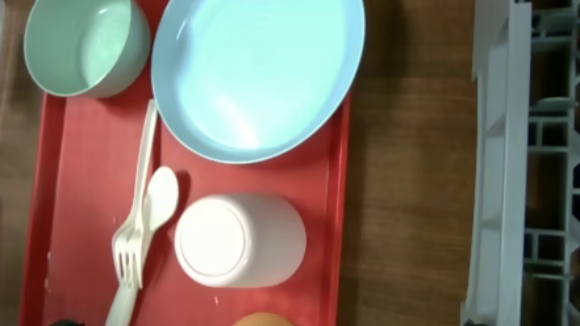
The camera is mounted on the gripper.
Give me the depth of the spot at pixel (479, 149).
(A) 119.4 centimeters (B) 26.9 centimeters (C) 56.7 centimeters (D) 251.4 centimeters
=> B
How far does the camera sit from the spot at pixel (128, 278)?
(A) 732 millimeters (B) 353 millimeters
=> B
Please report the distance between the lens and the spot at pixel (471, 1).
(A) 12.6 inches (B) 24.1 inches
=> A
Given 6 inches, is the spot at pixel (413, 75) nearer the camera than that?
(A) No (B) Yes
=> A
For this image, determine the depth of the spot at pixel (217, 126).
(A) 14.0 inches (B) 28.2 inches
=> A
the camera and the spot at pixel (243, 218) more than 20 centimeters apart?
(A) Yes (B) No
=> A
